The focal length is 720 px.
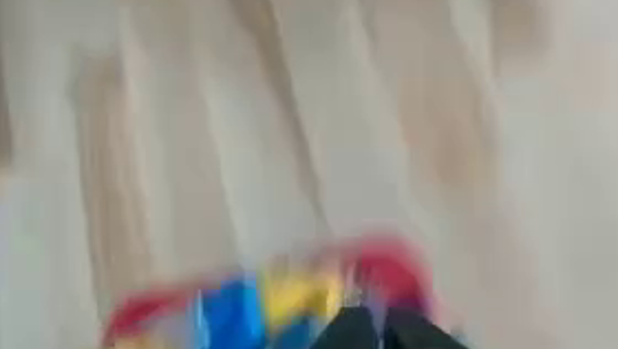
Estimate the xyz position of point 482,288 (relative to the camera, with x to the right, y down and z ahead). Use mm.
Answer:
(75, 49, 308)

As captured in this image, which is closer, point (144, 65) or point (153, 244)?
point (153, 244)

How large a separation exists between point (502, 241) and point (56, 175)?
0.784 ft

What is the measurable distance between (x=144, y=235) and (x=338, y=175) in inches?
4.09

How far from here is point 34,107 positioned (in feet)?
1.370

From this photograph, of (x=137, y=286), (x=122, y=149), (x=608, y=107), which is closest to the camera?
(x=608, y=107)

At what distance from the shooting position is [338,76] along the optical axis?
36.9cm

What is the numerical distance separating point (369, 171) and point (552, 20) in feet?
0.372

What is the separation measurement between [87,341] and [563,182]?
238 mm

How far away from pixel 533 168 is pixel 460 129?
0.039 meters

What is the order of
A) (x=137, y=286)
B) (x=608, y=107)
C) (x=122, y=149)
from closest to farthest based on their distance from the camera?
(x=608, y=107) → (x=137, y=286) → (x=122, y=149)

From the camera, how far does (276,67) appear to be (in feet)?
1.252

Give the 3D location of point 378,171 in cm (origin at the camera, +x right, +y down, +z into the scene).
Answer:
(3.3, -0.1, 34.3)

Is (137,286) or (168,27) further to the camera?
(168,27)

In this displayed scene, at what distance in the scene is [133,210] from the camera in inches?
14.68

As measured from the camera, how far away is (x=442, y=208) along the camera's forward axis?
0.327 meters

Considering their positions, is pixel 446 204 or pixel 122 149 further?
pixel 122 149

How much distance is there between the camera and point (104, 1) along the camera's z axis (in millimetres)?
433

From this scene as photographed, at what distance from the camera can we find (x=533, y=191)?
31.8cm

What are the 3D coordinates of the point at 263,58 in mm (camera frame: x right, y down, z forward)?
(-24, -61, 386)

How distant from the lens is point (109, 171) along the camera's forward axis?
1.267 ft

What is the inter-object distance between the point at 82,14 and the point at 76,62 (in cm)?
3.3

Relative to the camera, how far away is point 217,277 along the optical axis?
34.5 centimetres
